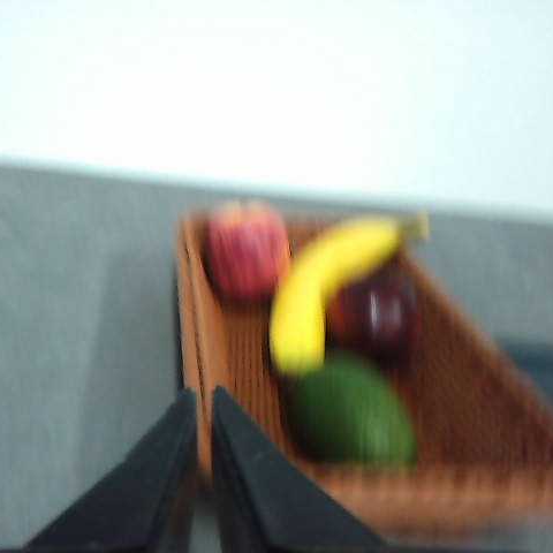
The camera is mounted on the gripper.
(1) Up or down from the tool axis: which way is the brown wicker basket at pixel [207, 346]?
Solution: In the gripper frame, pointing straight at the brown wicker basket at pixel [207, 346] requires the gripper to move down.
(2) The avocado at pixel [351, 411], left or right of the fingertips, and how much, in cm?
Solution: The lateral shift required before the jaws line up with the avocado at pixel [351, 411] is 8.1 cm to the right.
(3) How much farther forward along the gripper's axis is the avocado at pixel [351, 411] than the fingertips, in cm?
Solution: Projected onto the approach axis, the distance from the fingertips to the avocado at pixel [351, 411] comes to 14.1 cm.
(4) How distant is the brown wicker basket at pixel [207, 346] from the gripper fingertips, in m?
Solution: Straight-line range from the fingertips to the brown wicker basket at pixel [207, 346]: 0.189 m.
